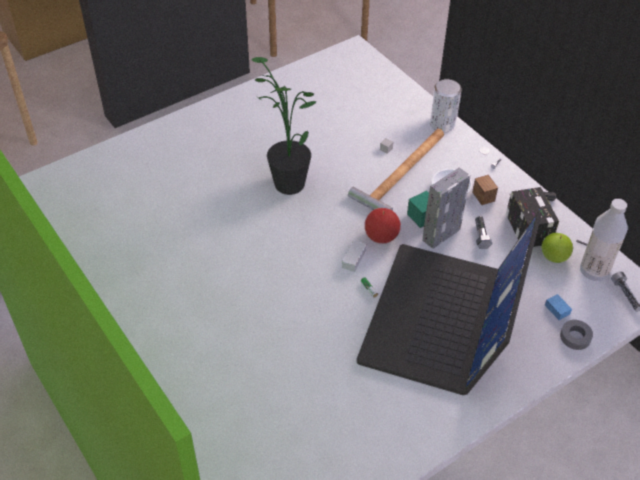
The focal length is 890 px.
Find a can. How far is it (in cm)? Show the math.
Location: (445, 105)
Edge pixels: (441, 129), (449, 80)
Size in pixels = sqrt((449 - 441)^2 + (129 - 80)^2) = 50 px
Physical size: about 12.4 cm
Distance from the camera = focal length * physical size / size in pixels = 890 * 12.4 / 50 = 220.7 cm
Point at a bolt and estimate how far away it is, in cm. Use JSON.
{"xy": [625, 288], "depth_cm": 189.4}
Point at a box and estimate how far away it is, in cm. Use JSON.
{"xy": [354, 256], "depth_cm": 194.3}
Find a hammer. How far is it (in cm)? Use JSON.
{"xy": [396, 175], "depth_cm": 210.9}
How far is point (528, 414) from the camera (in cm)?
250.5
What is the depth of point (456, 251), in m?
1.986
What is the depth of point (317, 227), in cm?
203.0
